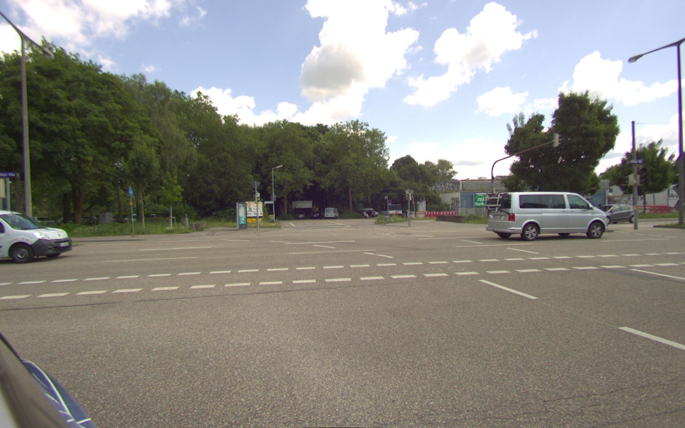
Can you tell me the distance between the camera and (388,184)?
2412 inches

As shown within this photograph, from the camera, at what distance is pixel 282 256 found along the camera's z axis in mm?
11276

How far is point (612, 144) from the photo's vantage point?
32.4 metres

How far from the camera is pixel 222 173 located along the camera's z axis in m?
47.1

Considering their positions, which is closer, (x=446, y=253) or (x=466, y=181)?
(x=446, y=253)

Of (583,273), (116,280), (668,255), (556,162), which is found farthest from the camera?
(556,162)

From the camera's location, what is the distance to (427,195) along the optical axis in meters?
59.1

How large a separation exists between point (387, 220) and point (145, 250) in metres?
27.6

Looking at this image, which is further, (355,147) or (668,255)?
(355,147)

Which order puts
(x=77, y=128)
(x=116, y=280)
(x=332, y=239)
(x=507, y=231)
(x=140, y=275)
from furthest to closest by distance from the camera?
(x=77, y=128)
(x=332, y=239)
(x=507, y=231)
(x=140, y=275)
(x=116, y=280)

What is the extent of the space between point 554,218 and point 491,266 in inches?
312

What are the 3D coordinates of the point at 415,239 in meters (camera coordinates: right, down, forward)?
(3.48, 1.14, 15.91)

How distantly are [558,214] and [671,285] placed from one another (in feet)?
29.7

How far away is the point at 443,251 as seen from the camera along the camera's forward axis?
11342 mm

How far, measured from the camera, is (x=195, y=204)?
46469 mm

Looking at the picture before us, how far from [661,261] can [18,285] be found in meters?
14.8

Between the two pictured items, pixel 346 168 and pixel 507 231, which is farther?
pixel 346 168

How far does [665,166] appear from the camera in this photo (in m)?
36.5

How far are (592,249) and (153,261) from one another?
44.8ft

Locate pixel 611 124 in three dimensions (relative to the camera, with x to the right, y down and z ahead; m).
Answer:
(24.51, -7.63, 31.76)

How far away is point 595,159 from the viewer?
112 feet

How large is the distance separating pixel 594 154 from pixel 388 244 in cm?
2816

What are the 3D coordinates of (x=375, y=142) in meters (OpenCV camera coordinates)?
(6.66, -11.95, 62.57)
